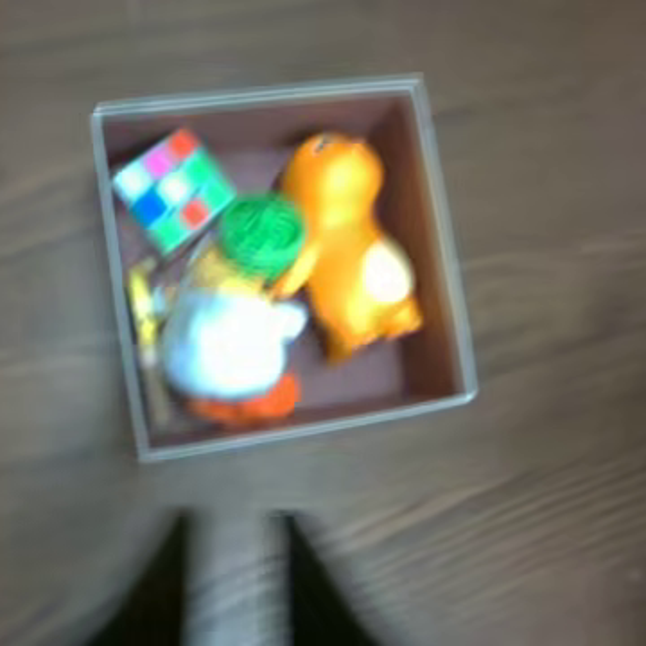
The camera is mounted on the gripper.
For the orange toy animal at pixel (x=354, y=270) versus the container at pixel (x=406, y=377), the item nearer the tool tip is the orange toy animal.
